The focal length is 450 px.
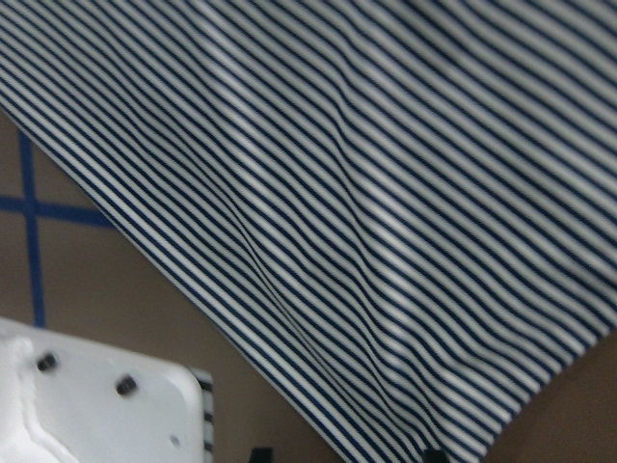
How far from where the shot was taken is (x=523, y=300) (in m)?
0.185

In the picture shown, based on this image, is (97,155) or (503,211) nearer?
(503,211)

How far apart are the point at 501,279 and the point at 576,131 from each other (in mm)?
65

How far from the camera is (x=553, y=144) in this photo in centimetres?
17.4

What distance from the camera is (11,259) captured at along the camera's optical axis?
0.316m

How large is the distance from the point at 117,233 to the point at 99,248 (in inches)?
0.81

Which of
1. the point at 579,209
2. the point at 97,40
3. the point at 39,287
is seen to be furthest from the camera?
the point at 39,287

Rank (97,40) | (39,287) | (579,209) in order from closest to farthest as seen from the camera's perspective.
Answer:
(579,209), (97,40), (39,287)

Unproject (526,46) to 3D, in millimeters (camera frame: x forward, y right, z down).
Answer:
(174, 85, -72)

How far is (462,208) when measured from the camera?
0.189 m

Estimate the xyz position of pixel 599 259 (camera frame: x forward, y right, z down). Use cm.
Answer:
(17.4, 11.3, 1.2)

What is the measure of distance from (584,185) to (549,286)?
0.138 ft

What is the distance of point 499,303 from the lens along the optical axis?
189 millimetres

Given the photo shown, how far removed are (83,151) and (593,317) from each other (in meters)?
0.278

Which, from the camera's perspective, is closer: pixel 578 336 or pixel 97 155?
pixel 578 336

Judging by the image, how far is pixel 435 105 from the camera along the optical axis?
0.616ft

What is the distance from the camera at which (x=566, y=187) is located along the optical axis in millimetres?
175

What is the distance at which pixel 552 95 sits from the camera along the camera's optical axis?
0.173 meters

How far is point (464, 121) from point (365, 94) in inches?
1.70

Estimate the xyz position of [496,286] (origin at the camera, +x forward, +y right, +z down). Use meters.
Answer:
(0.187, 0.078, 0.024)

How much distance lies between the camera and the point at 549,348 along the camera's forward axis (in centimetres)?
18.6

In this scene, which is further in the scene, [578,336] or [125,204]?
[125,204]

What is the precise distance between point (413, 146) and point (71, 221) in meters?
0.223
